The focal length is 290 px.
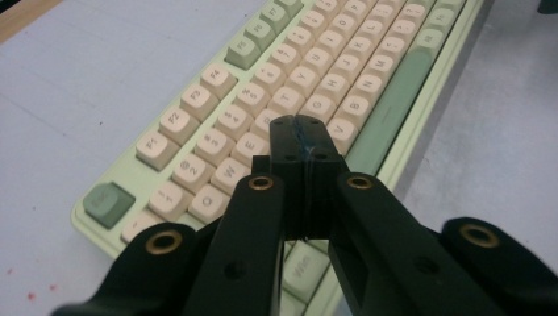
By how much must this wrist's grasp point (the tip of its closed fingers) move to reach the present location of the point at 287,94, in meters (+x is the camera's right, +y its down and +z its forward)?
(0.000, -0.034, 0.065)

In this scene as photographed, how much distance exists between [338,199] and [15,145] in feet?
0.852

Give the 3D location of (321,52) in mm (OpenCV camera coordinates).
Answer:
(28, -70, 186)

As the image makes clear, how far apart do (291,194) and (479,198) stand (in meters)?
0.134

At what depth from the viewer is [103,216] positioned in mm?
140

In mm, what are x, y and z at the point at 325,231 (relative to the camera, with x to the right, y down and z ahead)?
(15, 23, 91)

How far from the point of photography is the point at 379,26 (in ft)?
0.634

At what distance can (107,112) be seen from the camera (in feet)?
0.734

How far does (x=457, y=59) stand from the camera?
0.213m

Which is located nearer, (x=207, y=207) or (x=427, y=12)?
(x=207, y=207)

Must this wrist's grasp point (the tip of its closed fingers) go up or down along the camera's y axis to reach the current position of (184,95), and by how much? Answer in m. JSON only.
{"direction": "up", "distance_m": 0.033}

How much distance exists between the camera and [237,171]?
15.1 cm

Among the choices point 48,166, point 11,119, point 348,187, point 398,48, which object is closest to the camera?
point 348,187

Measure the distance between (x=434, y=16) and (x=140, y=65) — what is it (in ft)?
0.768

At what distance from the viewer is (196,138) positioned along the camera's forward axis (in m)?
0.166

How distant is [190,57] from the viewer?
245mm

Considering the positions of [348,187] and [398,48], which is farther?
[398,48]

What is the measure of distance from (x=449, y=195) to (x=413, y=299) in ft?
0.463

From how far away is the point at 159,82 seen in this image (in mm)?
234

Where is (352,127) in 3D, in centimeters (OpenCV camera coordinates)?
(4.0, -1.7, 15.8)

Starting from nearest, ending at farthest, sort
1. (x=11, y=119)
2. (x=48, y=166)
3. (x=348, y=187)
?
(x=348, y=187) → (x=48, y=166) → (x=11, y=119)

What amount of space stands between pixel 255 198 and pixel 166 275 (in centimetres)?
2.7

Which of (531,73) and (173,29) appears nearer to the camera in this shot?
(531,73)

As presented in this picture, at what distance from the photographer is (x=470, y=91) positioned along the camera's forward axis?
0.198 m

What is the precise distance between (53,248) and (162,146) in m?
0.098

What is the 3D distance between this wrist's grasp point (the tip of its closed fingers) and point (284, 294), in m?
0.065

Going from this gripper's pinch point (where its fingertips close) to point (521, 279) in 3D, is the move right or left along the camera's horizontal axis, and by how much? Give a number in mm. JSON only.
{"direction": "right", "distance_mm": 39}
